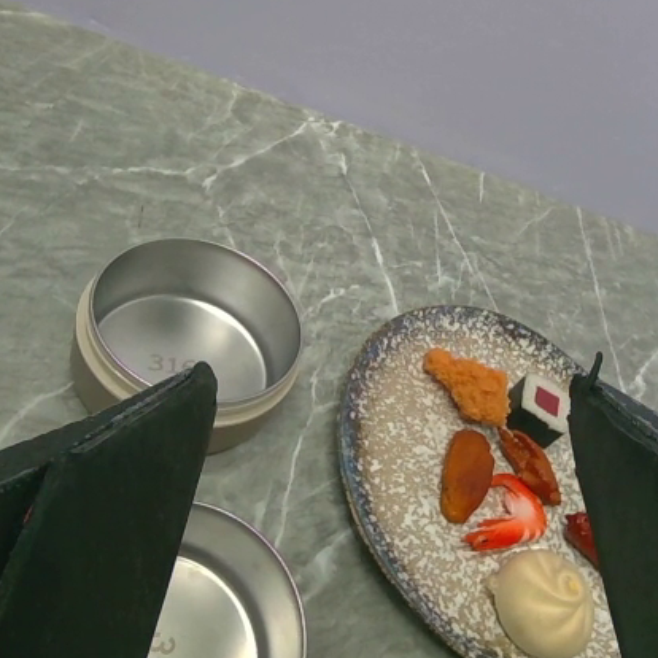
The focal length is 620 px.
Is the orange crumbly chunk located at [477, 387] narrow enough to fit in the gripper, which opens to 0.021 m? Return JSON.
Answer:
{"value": false}
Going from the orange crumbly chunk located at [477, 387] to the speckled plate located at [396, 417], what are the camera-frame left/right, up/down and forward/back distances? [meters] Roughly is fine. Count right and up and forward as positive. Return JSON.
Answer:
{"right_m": -0.05, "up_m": -0.02, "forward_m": -0.02}
